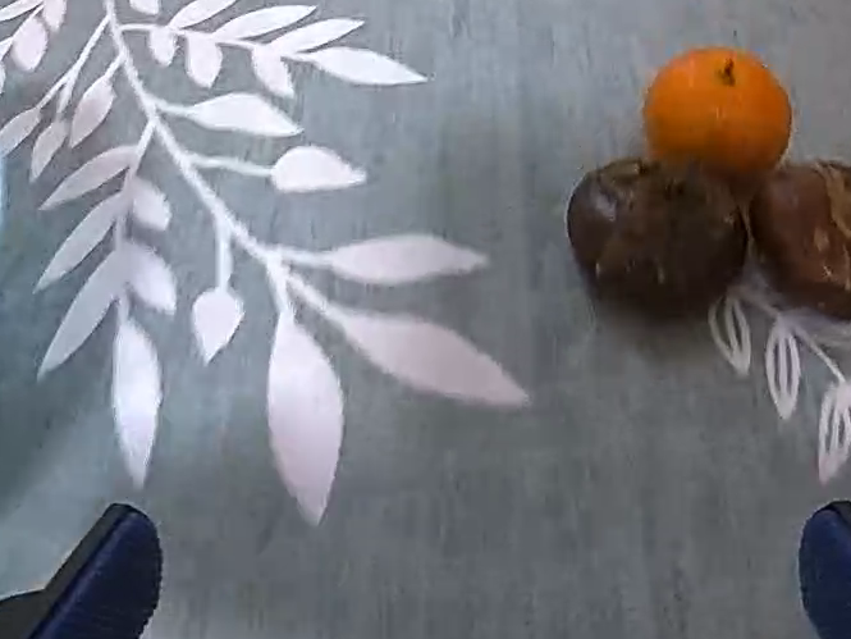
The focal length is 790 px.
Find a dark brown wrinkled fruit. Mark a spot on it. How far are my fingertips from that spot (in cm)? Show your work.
Where the fingertips would meet: pixel (472, 496), depth ~ 13.1 cm
Dark brown wrinkled fruit: pixel (655, 234), depth ~ 17.3 cm
Ahead = object depth - fingertip depth = 17.3 - 13.1 = 4.2 cm
Right of the fingertips ~ 4.1 cm
Down from the fingertips ~ -4.7 cm
Straight-line distance = sqrt(ahead**2 + right**2 + down**2) = sqrt(4.2**2 + 4.1**2 + (-4.7)**2) = 7.5 cm
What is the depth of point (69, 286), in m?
0.20
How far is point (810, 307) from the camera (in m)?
0.18
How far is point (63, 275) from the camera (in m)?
0.20
